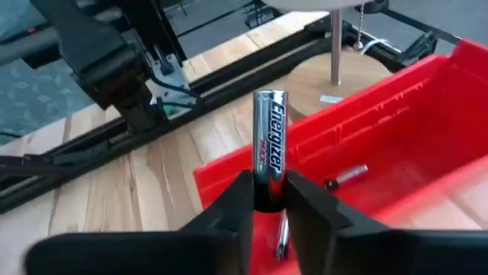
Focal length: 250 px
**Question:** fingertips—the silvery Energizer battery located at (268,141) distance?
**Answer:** 22 mm

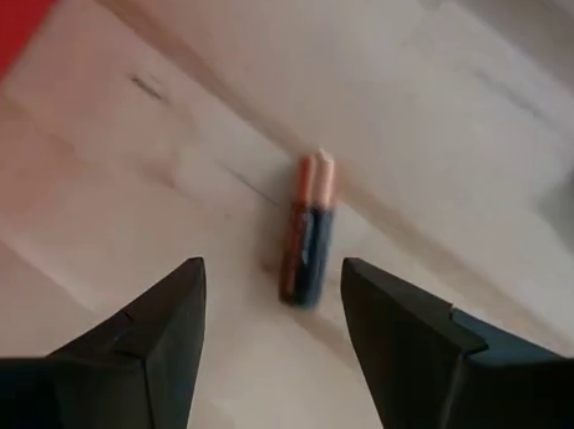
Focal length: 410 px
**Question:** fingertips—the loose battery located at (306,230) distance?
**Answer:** 24 mm

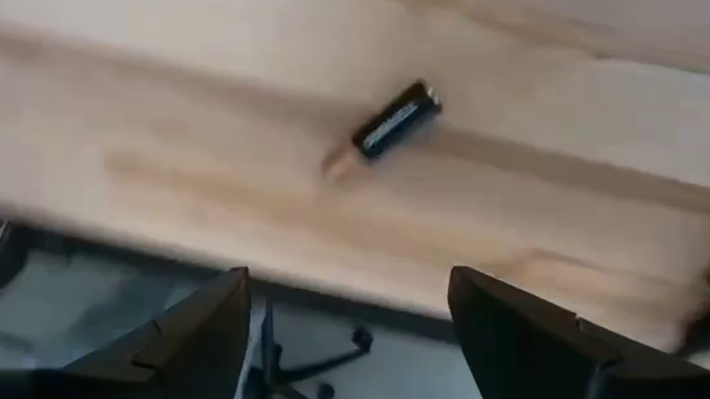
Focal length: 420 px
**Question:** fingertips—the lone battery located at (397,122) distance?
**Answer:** 72 mm

